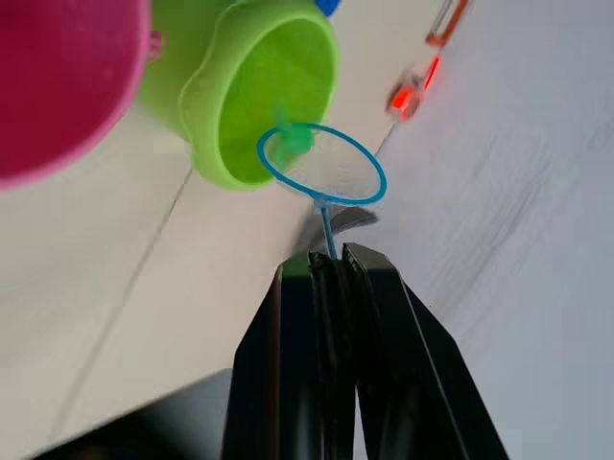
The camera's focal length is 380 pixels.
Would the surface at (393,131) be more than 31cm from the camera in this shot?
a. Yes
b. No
a.
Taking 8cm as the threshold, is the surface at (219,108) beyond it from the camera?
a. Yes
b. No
a.
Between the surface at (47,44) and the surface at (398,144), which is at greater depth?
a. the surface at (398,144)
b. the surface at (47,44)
a.
